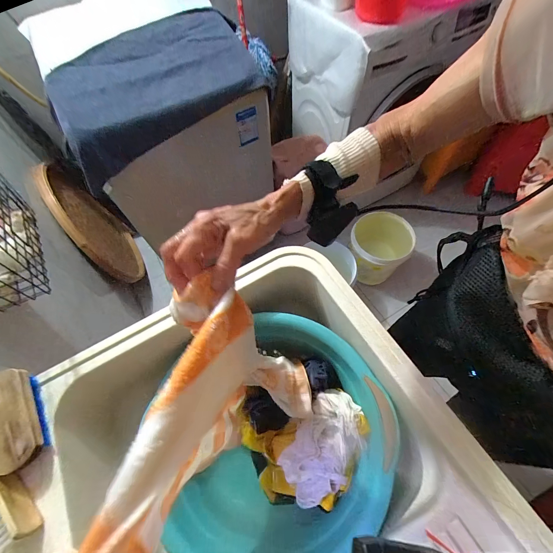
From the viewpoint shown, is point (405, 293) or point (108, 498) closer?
point (108, 498)

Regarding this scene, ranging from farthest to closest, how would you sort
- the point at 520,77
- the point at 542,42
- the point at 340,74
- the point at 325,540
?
the point at 340,74
the point at 325,540
the point at 520,77
the point at 542,42

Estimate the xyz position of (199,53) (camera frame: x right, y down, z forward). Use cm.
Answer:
(-19.9, -57.9, 69.8)

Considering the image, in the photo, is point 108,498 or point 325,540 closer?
point 108,498

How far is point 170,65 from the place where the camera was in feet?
2.243

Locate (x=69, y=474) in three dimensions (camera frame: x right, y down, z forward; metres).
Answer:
(-0.291, 0.278, 0.379)

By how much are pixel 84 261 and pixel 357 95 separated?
1120mm

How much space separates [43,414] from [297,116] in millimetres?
1256

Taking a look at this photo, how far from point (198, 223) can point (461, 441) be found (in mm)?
437

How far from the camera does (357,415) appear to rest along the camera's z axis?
450 millimetres

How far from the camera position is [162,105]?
69.0cm

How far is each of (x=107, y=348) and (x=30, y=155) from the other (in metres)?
1.043

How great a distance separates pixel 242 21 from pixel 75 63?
74.5 cm

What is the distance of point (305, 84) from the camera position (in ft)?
3.711

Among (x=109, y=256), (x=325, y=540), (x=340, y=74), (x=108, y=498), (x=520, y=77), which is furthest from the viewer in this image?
(x=109, y=256)

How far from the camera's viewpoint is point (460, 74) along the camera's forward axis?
0.786 feet

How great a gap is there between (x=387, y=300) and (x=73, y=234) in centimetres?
130.4

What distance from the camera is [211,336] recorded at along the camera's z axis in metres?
0.227

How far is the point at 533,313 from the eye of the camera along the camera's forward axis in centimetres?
27.1

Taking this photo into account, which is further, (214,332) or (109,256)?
(109,256)

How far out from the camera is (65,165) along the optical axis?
1.118 metres

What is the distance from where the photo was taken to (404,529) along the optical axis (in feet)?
1.193

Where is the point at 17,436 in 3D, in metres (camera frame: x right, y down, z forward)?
(-0.346, 0.214, 0.360)
